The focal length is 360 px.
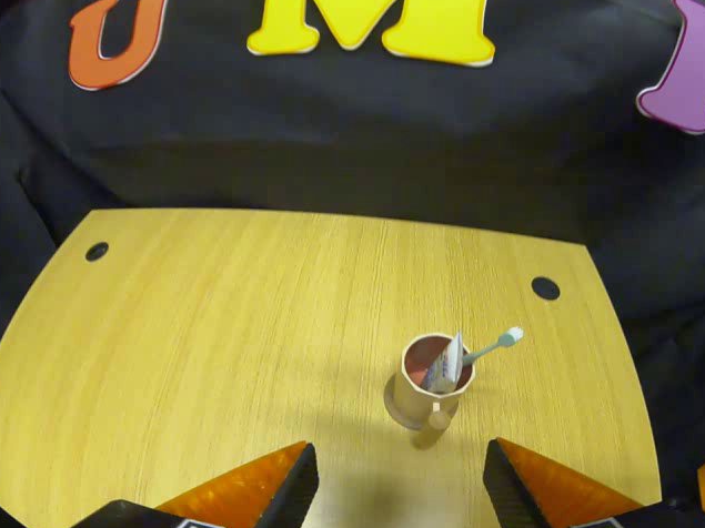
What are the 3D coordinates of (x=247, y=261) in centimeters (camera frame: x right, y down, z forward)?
(-13.0, -0.6, 41.8)

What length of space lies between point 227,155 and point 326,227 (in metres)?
0.165

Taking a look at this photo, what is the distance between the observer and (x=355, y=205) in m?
0.415

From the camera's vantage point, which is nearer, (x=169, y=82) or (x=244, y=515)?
(x=244, y=515)

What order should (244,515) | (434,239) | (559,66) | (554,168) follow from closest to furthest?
(244,515)
(559,66)
(554,168)
(434,239)

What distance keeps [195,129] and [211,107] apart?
0.123 ft

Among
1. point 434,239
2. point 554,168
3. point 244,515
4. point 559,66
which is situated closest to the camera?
point 244,515

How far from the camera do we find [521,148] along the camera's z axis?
31.4 centimetres

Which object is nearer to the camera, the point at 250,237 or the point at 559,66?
the point at 559,66

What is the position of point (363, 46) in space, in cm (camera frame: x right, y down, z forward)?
(-0.1, -23.1, 26.7)

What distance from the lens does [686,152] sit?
24.0 cm

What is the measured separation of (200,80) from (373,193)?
256 mm

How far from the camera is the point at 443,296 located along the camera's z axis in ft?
1.265

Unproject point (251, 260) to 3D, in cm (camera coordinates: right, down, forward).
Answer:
(-12.4, -0.7, 42.0)

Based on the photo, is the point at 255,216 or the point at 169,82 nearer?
the point at 169,82

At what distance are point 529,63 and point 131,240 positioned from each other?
0.538 metres

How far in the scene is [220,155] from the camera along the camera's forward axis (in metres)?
0.380

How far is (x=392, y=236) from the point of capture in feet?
1.445

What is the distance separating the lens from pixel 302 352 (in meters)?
0.340

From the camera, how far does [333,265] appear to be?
413 millimetres

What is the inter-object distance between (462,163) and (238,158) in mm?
250

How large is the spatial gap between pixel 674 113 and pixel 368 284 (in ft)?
1.371

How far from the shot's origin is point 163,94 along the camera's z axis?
0.321 metres
